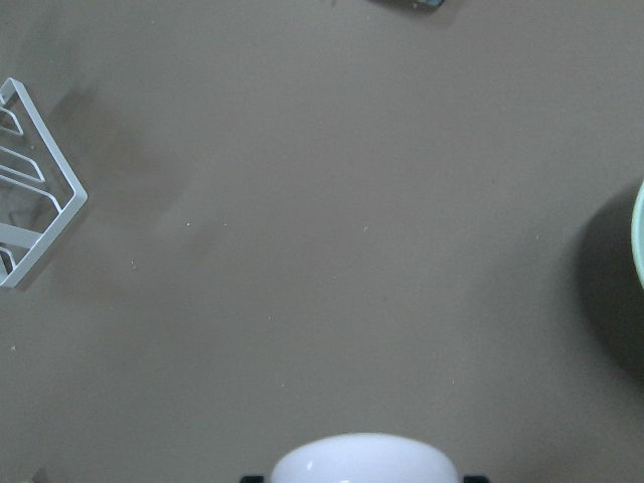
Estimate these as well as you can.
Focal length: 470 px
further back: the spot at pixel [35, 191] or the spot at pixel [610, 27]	The spot at pixel [35, 191].
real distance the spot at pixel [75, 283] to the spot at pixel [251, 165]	21 cm.
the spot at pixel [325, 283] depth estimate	33 cm.
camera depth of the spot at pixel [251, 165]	38 cm.
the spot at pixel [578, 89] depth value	29 cm.
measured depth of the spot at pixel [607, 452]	24 cm.
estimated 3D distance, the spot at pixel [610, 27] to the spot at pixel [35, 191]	50 cm.
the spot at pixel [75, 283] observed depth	44 cm.
